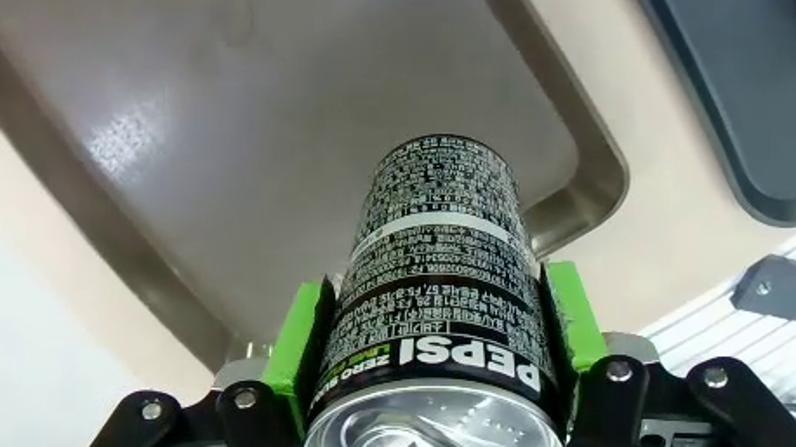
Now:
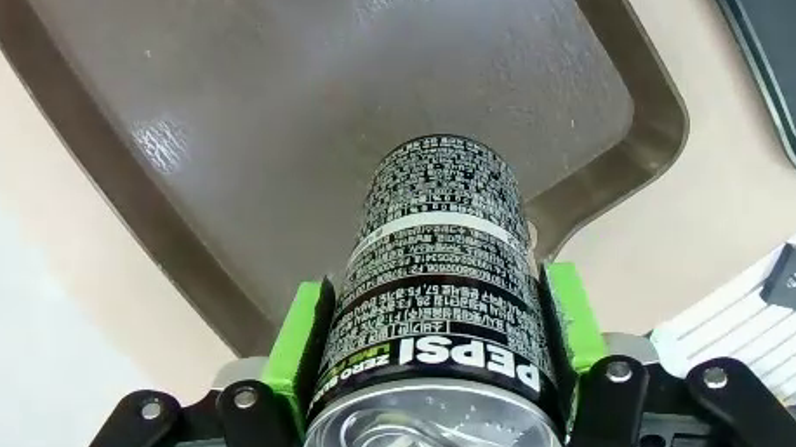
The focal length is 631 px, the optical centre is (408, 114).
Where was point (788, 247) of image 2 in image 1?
[763, 257]
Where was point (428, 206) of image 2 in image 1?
moved
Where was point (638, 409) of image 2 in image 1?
on the gripper
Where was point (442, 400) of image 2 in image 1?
moved
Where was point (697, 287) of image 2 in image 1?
[646, 315]
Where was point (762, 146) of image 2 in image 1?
[714, 189]
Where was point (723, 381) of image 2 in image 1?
on the gripper
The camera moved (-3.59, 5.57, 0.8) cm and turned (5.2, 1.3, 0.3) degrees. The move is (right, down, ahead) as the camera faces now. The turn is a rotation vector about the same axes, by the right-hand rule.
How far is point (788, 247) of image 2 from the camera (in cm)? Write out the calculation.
In image 1: (763, 257)
Lens distortion: too large to triangulate
Depth ≈ 51.3 cm
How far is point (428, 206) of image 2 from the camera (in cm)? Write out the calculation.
In image 1: it moved, so can't triangulate
Depth ≈ 14.3 cm
